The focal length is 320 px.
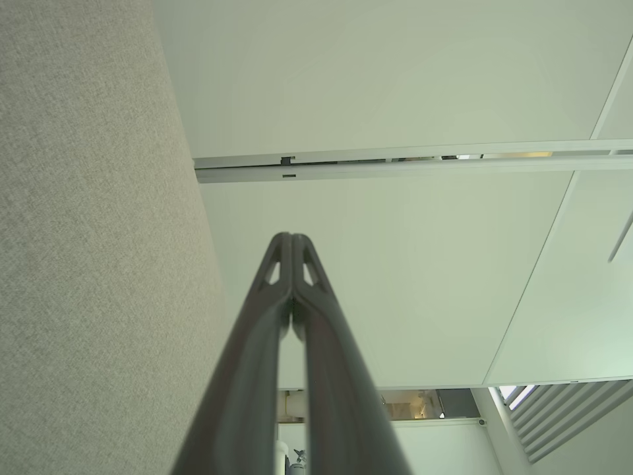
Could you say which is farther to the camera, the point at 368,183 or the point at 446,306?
the point at 446,306

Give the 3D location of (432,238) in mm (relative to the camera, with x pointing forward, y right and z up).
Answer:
(978, 335, -1)

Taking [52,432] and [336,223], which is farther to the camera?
[336,223]

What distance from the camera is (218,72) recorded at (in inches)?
26.61

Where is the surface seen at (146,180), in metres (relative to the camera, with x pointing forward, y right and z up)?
(0.281, -0.157, 0.053)

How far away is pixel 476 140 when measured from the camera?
0.806 m

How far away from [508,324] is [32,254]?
138.5 centimetres

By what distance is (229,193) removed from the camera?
2.843 ft

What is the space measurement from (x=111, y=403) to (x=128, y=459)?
0.064 metres

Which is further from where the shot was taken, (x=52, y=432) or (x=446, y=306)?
(x=446, y=306)

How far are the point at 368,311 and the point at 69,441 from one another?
1.026 metres

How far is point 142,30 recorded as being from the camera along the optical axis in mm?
283

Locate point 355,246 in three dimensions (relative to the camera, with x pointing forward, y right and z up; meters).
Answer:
(0.984, 0.115, -0.025)

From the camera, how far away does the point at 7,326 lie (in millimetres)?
146

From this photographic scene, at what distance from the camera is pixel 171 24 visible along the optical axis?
613 millimetres

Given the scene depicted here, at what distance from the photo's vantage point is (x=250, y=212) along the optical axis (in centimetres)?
90.2

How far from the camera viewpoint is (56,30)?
0.172m

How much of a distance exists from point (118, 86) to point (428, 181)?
2.555ft

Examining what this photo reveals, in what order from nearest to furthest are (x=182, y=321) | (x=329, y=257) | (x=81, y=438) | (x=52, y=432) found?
(x=52, y=432), (x=81, y=438), (x=182, y=321), (x=329, y=257)

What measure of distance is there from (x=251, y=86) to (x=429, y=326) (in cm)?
99.1

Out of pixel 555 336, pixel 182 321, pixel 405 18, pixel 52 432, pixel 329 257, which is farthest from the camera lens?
pixel 555 336

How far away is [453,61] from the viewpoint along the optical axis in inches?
27.29

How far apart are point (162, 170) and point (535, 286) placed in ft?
3.978
